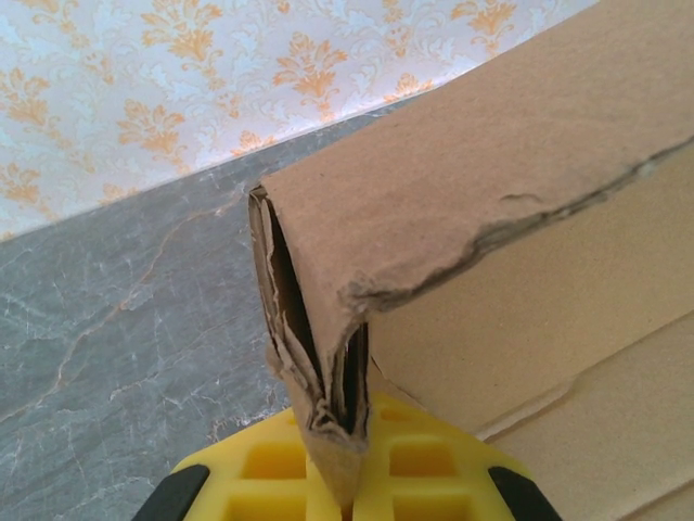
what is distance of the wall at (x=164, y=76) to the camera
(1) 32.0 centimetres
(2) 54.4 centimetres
1
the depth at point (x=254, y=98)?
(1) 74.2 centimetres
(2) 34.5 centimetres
2
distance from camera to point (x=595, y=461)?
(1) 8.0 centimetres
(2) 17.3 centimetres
2
